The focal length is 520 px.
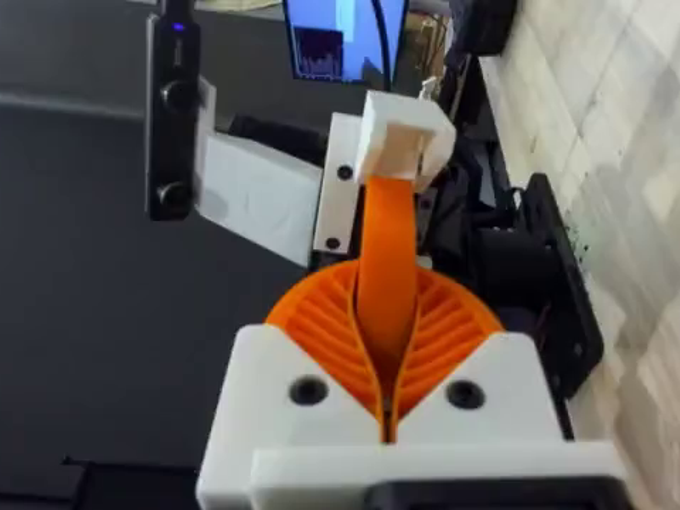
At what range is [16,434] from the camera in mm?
2168

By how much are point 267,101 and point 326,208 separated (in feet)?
10.690

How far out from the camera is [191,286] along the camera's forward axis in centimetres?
264.3

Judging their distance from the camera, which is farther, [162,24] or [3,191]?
[3,191]

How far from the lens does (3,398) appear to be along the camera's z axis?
2270mm

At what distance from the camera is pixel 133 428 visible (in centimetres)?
217.6

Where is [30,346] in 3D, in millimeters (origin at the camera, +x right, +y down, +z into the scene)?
(-1396, 413, 2431)

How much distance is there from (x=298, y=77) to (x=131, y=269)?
1.437 metres

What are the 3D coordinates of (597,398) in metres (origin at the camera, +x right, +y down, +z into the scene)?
(0.172, 0.097, 0.339)

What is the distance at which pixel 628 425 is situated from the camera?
0.986 ft

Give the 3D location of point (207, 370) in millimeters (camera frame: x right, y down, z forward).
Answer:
(-585, 513, 2346)

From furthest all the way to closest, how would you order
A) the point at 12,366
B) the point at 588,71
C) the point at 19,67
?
the point at 19,67
the point at 12,366
the point at 588,71

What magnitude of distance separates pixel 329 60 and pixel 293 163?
158.6cm

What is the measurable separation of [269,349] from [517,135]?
516 millimetres

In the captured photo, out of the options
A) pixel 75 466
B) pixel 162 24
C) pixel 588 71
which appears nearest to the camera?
pixel 162 24

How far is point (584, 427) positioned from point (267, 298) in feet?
7.621

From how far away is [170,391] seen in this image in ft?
7.476

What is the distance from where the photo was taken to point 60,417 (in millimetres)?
2214

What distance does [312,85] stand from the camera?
10.692ft

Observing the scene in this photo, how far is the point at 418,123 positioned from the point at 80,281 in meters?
2.802

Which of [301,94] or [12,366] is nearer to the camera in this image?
[12,366]

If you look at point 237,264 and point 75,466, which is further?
point 237,264

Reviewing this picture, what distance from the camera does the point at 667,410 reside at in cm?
26.7
